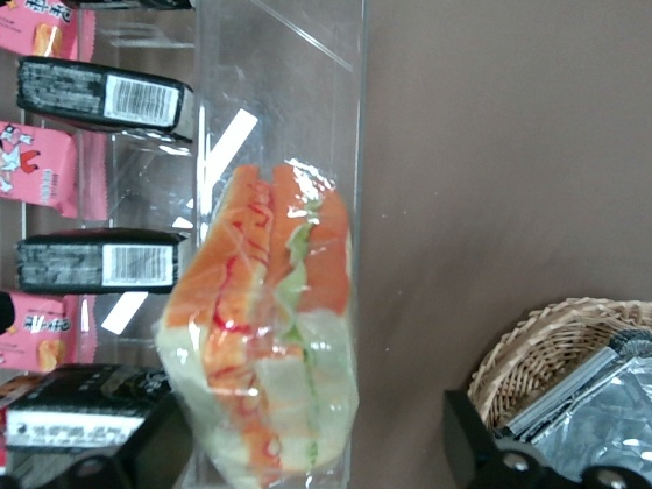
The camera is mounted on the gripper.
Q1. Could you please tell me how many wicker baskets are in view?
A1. There is one wicker basket.

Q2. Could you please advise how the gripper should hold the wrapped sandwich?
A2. Gently, without squashing it

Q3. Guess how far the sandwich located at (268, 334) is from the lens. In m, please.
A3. Approximately 0.113 m.

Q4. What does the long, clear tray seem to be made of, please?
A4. Transparent plastic

